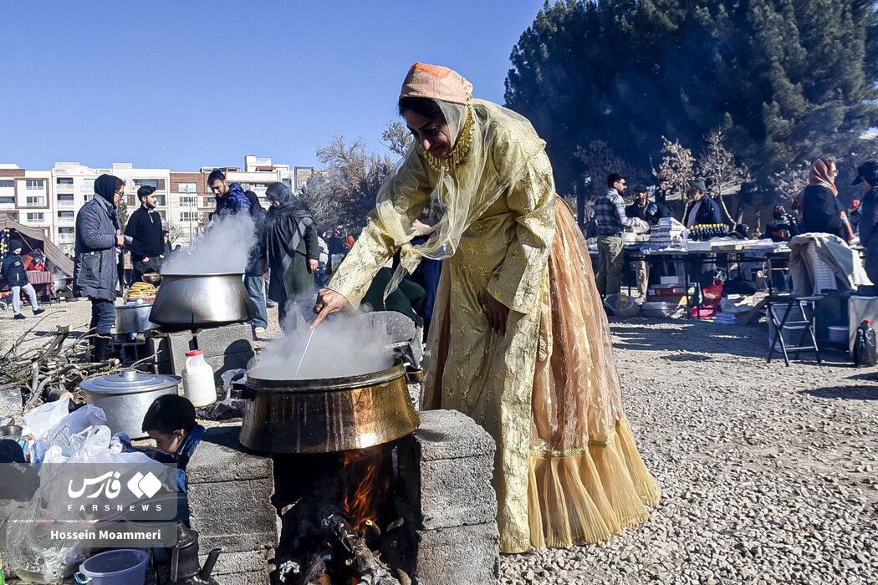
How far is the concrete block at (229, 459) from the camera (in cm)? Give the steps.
Edges: (186, 465), (273, 465)
Real size ≈ 30.9 cm
Size in pixels = 273 - 186 = 87 px
Focal length ≈ 670 px
Distance from the camera = focal length · real size / size in pixels = 670 · 30.9 / 87 = 238.0 cm
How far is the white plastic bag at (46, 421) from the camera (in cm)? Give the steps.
Edges: (23, 429), (68, 408)
Real size ≈ 30.6 cm
Size in pixels = √((68 - 23)² + (429 - 408)²) = 50 px
Distance from the camera = focal length · real size / size in pixels = 670 · 30.6 / 50 = 410.0 cm
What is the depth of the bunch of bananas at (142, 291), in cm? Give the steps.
Edges: (127, 291), (156, 293)
Real size ≈ 30.6 cm
Size in pixels = √((156 - 127)² + (293 - 291)²) = 29 px
Distance from the camera = focal length · real size / size in pixels = 670 · 30.6 / 29 = 707.0 cm
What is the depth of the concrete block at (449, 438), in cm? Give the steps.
Edges: (415, 440), (491, 435)
Real size ≈ 29.0 cm
Size in pixels = √((491 - 415)² + (440 - 435)²) = 76 px
Distance from the camera = focal length · real size / size in pixels = 670 · 29.0 / 76 = 255.7 cm
